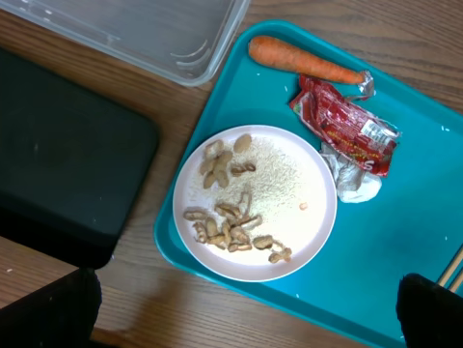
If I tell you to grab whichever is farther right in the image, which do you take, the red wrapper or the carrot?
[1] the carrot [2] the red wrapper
2
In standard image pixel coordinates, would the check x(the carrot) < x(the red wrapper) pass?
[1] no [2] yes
2
